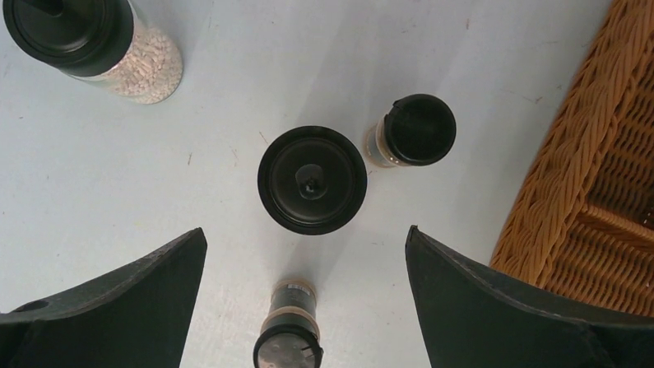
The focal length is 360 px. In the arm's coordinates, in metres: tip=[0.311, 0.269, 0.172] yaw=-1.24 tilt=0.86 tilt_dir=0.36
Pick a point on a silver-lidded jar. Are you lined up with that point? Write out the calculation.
Silver-lidded jar: pixel (286, 356)
Spot straight below the gripper: (307, 225)
Error right in the picture: about -0.013 m
Error up in the picture: about -0.078 m
Picture right, in the arm's axes = (cos(yaw), sin(yaw)) = (cos(-1.24), sin(-1.24)) = (0.325, -0.946)
Picture up, in the arm's axes = (-sin(yaw), cos(yaw)) = (0.946, 0.325)
Move = error right * picture right + error up * picture up = -0.013 * (0.325, -0.946) + (-0.078) * (0.946, 0.325) = (-0.078, -0.013) m
Target = tip + move = (0.311, 0.269) + (-0.078, -0.013) = (0.233, 0.256) m
Length of the move = sqrt((-0.078)^2 + (-0.013)^2) = 0.079 m
Lined up (within 0.02 m)? 0.079 >= 0.02, so no
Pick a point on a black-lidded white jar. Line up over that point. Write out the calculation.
Black-lidded white jar: pixel (90, 37)
Spot straight below the gripper: (307, 225)
Error right in the picture: about -0.120 m
Error up in the picture: about 0.104 m
Picture right, in the arm's axes = (cos(yaw), sin(yaw)) = (cos(-1.24), sin(-1.24)) = (0.325, -0.946)
Picture up, in the arm's axes = (-sin(yaw), cos(yaw)) = (0.946, 0.325)
Move = error right * picture right + error up * picture up = -0.120 * (0.325, -0.946) + 0.104 * (0.946, 0.325) = (0.059, 0.147) m
Target = tip + move = (0.311, 0.269) + (0.059, 0.147) = (0.370, 0.416) m
Length of the move = sqrt(0.059^2 + 0.147^2) = 0.158 m
Already lined up (within 0.02 m)? 0.158 >= 0.02, so no
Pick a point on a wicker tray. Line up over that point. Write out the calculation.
Wicker tray: pixel (575, 247)
Spot straight below the gripper: (307, 225)
Error right in the picture: about 0.225 m
Error up in the picture: about -0.031 m
Picture right, in the arm's axes = (cos(yaw), sin(yaw)) = (cos(-1.24), sin(-1.24)) = (0.325, -0.946)
Picture up, in the arm's axes = (-sin(yaw), cos(yaw)) = (0.946, 0.325)
Move = error right * picture right + error up * picture up = 0.225 * (0.325, -0.946) + (-0.031) * (0.946, 0.325) = (0.044, -0.223) m
Target = tip + move = (0.311, 0.269) + (0.044, -0.223) = (0.355, 0.046) m
Length of the move = sqrt(0.044^2 + (-0.223)^2) = 0.227 m
Already lined up (within 0.02 m)? 0.227 >= 0.02, so no
